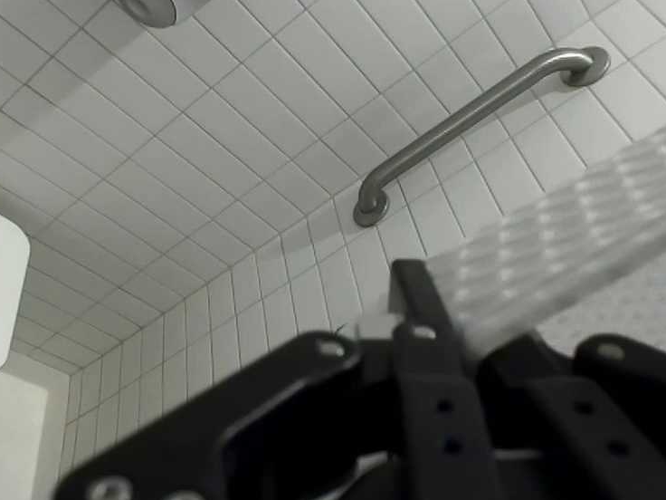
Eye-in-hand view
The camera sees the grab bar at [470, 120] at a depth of 1265 mm.
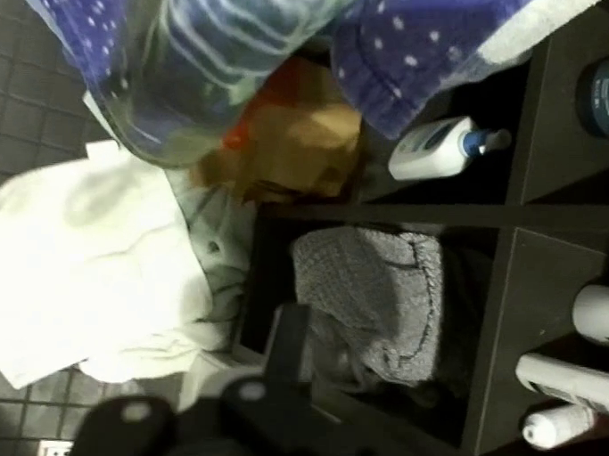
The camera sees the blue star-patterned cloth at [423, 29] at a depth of 245 mm.
